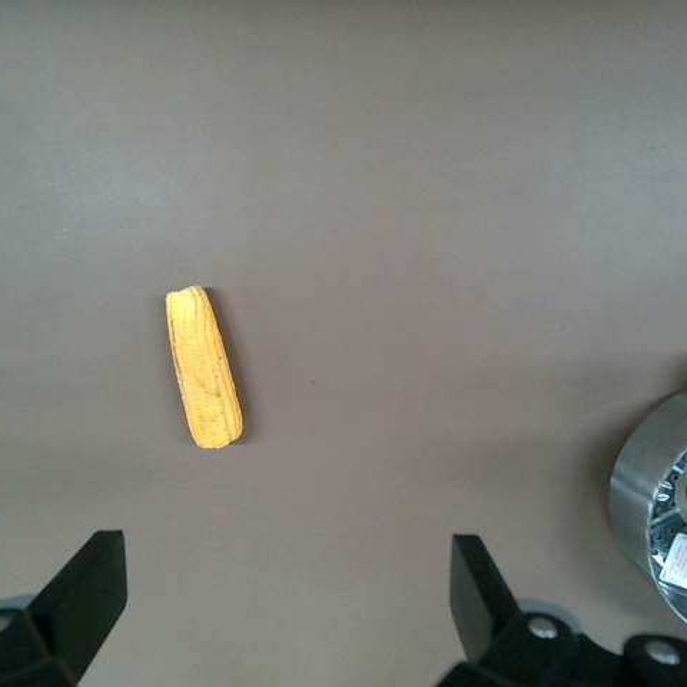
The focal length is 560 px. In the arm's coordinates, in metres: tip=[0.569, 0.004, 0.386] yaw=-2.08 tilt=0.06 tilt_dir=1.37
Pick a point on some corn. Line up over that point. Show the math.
Corn: pixel (198, 347)
Where the gripper would land: (336, 353)
Error right in the picture ≈ -0.126 m
Error up in the picture ≈ 0.014 m
Picture right, in the arm's axes = (cos(yaw), sin(yaw)) = (cos(-2.08), sin(-2.08)) = (-0.487, -0.873)
Picture up, in the arm's axes = (-sin(yaw), cos(yaw)) = (0.873, -0.487)
Move = error right · picture right + error up · picture up = -0.126 · (-0.487, -0.873) + 0.014 · (0.873, -0.487) = (0.074, 0.103) m
New position = tip + move = (0.569, 0.004) + (0.074, 0.103) = (0.643, 0.107) m
Length of the move = √(0.074² + 0.103²) = 0.127 m
Lined up to begin with (within 0.02 m)? 0.127 ≥ 0.02, so no
